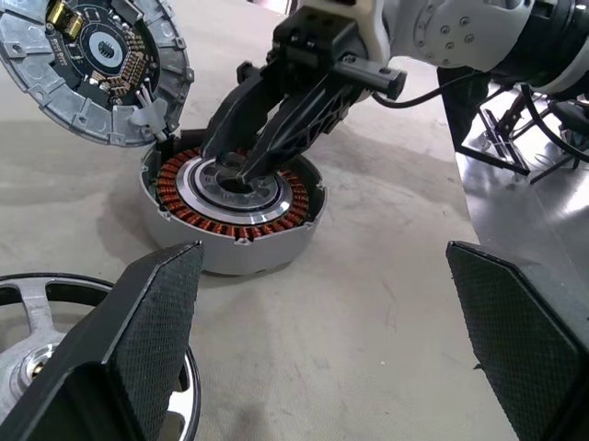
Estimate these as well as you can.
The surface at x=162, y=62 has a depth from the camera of 19.2 cm.
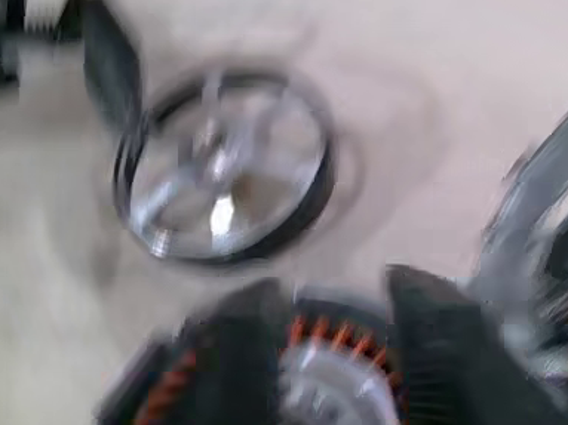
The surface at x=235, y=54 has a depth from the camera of 32.4 cm.
